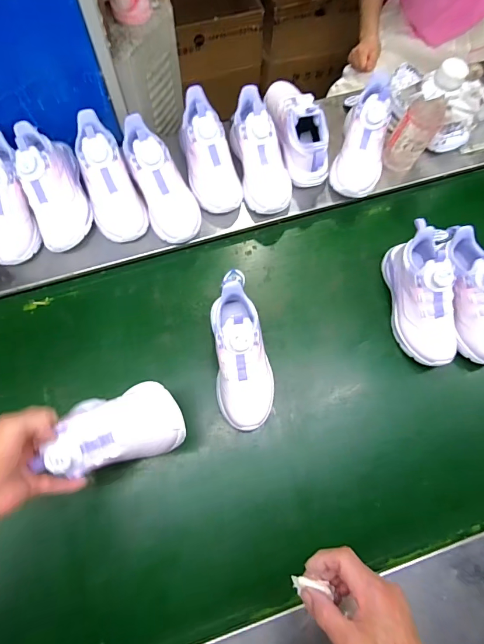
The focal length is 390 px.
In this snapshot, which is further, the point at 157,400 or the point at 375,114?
the point at 375,114

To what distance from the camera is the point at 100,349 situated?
65.4cm

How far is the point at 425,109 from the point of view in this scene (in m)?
0.644

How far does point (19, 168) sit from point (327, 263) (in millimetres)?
534

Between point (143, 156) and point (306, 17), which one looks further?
point (306, 17)

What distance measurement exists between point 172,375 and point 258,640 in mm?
376

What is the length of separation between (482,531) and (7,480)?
63.1cm

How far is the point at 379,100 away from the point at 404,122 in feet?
0.188

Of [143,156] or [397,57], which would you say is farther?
[397,57]

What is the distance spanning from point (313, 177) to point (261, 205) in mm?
120

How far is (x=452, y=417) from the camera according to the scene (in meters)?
0.641

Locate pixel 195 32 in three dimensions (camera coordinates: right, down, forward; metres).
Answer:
(-0.153, -0.961, 1.273)

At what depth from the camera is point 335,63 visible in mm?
1472

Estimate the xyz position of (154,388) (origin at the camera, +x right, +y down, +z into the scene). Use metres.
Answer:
(-0.103, 0.078, 0.456)

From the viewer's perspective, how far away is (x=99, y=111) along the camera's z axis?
666 mm

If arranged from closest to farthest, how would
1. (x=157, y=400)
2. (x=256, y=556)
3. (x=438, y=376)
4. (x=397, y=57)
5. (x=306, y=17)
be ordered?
(x=157, y=400)
(x=256, y=556)
(x=438, y=376)
(x=397, y=57)
(x=306, y=17)

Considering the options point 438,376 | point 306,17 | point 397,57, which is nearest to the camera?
point 438,376

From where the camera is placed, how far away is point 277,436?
61.7cm

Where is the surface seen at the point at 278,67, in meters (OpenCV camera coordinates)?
(0.134, -0.952, 1.440)

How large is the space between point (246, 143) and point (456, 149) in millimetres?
431

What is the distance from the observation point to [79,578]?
0.555m

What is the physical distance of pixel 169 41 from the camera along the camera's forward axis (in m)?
0.681

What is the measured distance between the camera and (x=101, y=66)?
0.593 m
